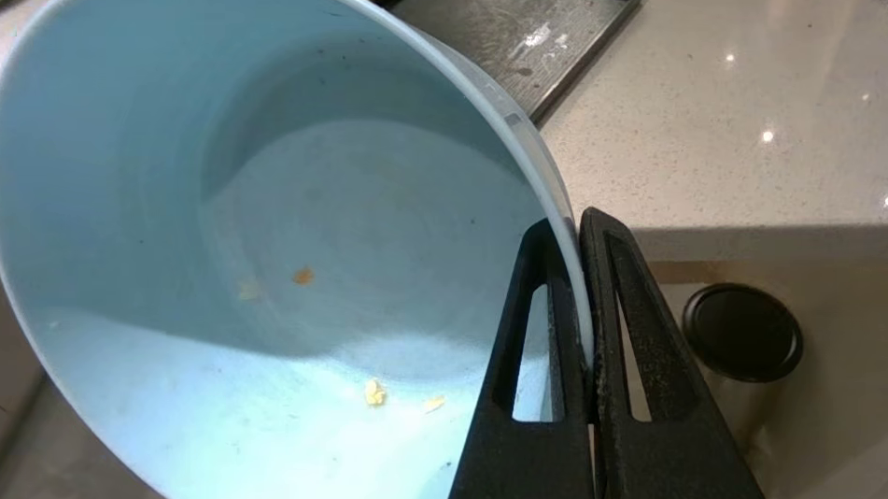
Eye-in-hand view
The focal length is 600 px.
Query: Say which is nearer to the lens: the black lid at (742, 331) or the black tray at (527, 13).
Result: the black tray
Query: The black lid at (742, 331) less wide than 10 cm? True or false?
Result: false
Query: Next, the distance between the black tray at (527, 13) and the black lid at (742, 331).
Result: 659 mm
